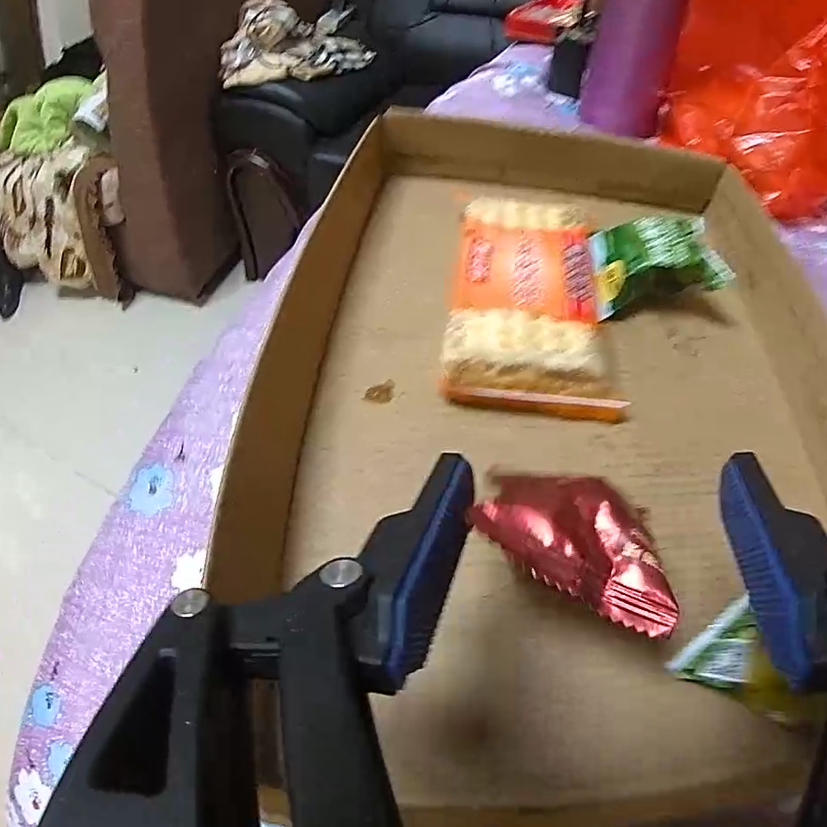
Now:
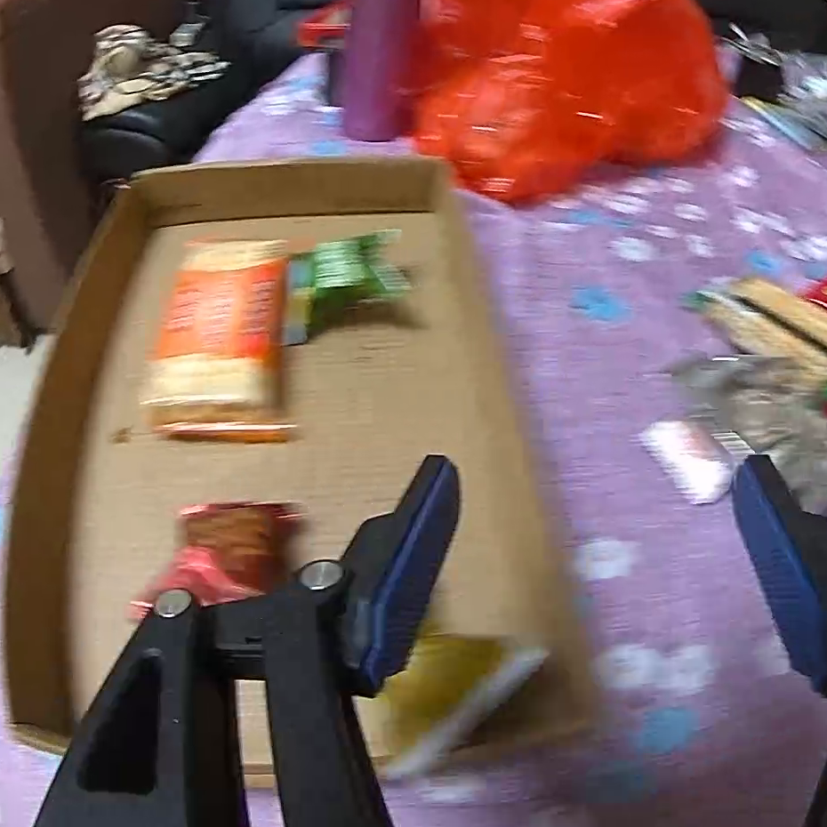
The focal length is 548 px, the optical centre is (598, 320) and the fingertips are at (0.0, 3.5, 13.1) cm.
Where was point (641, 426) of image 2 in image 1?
out of view
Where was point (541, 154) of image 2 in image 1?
[805, 177]
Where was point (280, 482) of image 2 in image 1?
[614, 465]
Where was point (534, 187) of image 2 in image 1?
[795, 208]
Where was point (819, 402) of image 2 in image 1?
out of view
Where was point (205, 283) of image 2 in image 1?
[496, 237]
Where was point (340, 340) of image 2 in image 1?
[650, 323]
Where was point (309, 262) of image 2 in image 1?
[611, 238]
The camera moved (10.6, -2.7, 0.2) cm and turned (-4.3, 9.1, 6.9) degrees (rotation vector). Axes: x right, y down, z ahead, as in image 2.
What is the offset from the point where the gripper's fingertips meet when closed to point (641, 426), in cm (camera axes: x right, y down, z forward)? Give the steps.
Match in image 1: out of view, so can't triangulate
Estimated depth ≈ 24.7 cm
Right of the camera = (x − centre x) × depth ÷ focal length = (641 − 598) × 24.7 ÷ 548 = 1.9 cm
Down from the camera = (y − centre y) × depth ÷ focal length = (426 − 320) × 24.7 ÷ 548 = 4.8 cm
From the fingertips = (right, down, depth) − fingertips = (1.9, 4.8, 24.7) − (0.0, 3.5, 13.1) = (1.9, 1.3, 11.6) cm
Between the fingers? no
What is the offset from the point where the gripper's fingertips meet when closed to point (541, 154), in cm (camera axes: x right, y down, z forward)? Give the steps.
Match in image 1: (805, 177)
Lens distortion: too large to triangulate
Estimated depth ≈ 33.9 cm
Right of the camera ≈ -3.6 cm
Down from the camera ≈ -10.7 cm
From the fingertips = (right, down, depth) − fingertips = (-3.6, -10.7, 33.9) − (0.0, 3.5, 13.1) = (-3.6, -14.2, 20.8) cm
Between the fingers? no
